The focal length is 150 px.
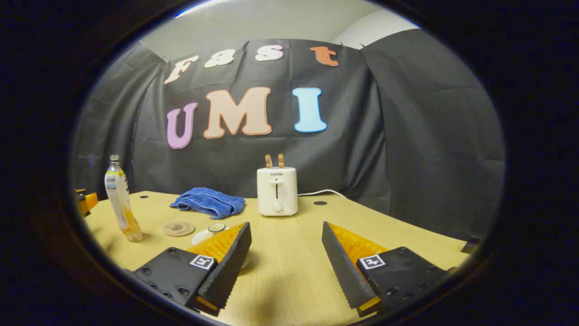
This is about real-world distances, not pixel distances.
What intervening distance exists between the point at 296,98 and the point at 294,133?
0.237 metres

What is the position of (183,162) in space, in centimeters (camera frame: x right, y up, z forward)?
(-63.9, 2.5, 71.4)

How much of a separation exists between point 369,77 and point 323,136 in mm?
661

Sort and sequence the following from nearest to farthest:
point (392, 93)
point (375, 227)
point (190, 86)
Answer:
point (375, 227)
point (392, 93)
point (190, 86)

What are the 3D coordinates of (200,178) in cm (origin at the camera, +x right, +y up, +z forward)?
(-51.4, -8.1, 73.3)

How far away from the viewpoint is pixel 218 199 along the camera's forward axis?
0.459 metres

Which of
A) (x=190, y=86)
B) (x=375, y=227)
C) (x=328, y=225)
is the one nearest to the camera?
(x=328, y=225)

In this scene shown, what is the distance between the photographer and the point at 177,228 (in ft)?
0.859

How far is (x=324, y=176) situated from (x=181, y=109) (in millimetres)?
1010

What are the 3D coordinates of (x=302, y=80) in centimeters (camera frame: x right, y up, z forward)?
(8.8, 59.0, 73.4)

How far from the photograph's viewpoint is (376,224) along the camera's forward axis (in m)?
0.314

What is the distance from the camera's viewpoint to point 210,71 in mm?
683

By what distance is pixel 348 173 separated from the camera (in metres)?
0.749

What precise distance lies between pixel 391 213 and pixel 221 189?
1.026m

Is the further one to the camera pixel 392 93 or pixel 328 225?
pixel 392 93

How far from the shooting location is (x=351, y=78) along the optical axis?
0.735 meters

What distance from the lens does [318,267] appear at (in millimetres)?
182

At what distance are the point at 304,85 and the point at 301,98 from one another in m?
0.113

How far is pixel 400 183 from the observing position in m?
0.641

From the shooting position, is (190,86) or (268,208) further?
(190,86)

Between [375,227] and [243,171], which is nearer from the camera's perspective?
[375,227]

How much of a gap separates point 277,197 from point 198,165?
58.0 cm

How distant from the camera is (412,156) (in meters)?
0.556
